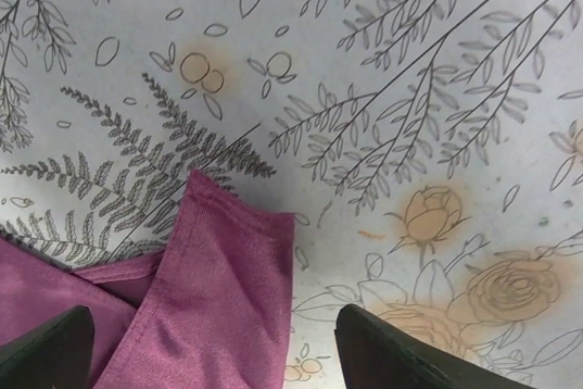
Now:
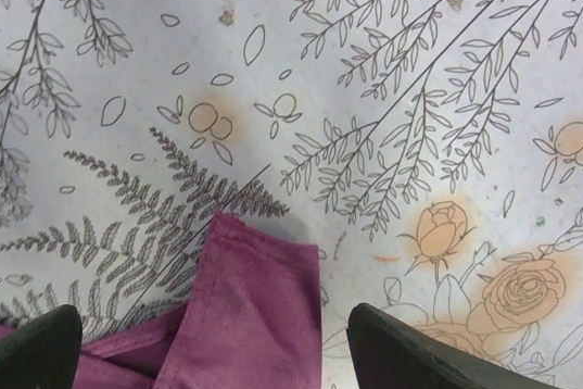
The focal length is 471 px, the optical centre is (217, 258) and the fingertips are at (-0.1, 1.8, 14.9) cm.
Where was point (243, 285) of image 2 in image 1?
[218, 243]
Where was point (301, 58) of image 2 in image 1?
[300, 14]
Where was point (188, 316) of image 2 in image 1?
[164, 262]
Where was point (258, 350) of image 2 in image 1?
[231, 304]
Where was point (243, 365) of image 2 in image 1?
[216, 314]
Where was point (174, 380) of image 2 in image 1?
[152, 315]
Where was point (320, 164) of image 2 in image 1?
[311, 131]
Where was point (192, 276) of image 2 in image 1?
[175, 223]
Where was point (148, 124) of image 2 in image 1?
[140, 69]
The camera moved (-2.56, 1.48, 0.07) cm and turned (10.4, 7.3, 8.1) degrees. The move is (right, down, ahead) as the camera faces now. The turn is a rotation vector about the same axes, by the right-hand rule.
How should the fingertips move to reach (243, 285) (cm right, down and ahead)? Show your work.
Same point in image 1: (218, 243)
Lens distortion: small
With the camera's turn undone = (218, 243) rotated by (-10.4, -7.3, -8.1) degrees = (161, 333)
Parallax in x = 161 - 243 = -82 px
Pixels from centre = 161 - 217 = -56 px
Depth = (focal length * move right - pixels from centre * move ahead) / parallax = (471 * (-2.56) - (-56) * 0.07) / (-82) = (-1205.76 - (-3.92)) / (-82) = -1201.84 / (-82) = 14.7 cm
Right of the camera = (x - centre x) * depth / focal length = (243 - 217) * 14.7 / 471 = 0.8 cm
Down from the camera = (y - centre y) * depth / focal length = (285 - 258) * 14.7 / 471 = 0.8 cm
Offset = (right, down, depth) - fingertips = (0.8, 0.8, 14.7) - (-0.1, 1.8, 14.9) = (0.9, -1.0, -0.2) cm
If I closed now, would that point be between the fingertips? maybe
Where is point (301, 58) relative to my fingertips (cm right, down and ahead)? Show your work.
Same point in image 1: (300, 14)
Lens distortion: small
With the camera's turn undone = (300, 14) rotated by (-10.4, -7.3, -8.1) degrees = (209, 111)
Parallax in x = 209 - 301 = -92 px
Pixels from centre = 209 - 217 = -8 px
Depth = (focal length * move right - pixels from centre * move ahead) / parallax = (471 * (-2.56) - (-8) * 0.07) / (-92) = (-1205.76 - (-0.56)) / (-92) = -1205.2 / (-92) = 13.1 cm
Right of the camera = (x - centre x) * depth / focal length = (301 - 217) * 13.1 / 471 = 2.3 cm
Down from the camera = (y - centre y) * depth / focal length = (58 - 258) * 13.1 / 471 = -5.6 cm
Offset = (right, down, depth) - fingertips = (2.3, -5.6, 13.1) - (-0.1, 1.8, 14.9) = (2.4, -7.4, -1.8) cm
If I closed now, would that point be between the fingertips? no
